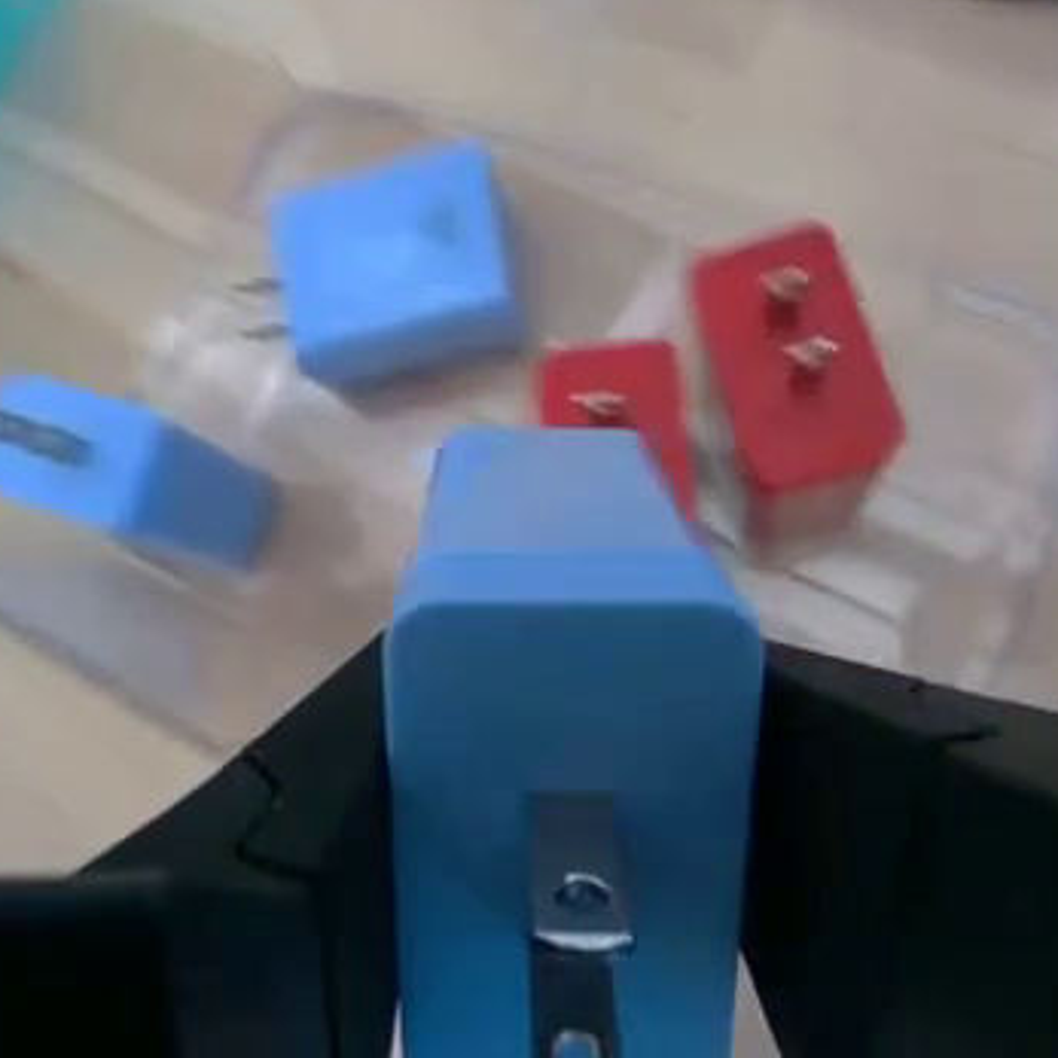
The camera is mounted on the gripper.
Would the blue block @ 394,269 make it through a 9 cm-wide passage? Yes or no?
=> Yes
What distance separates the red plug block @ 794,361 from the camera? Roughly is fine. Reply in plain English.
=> The red plug block @ 794,361 sits about 17 cm away.
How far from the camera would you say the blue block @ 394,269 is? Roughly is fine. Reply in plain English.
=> The camera is 23 cm from the blue block @ 394,269.
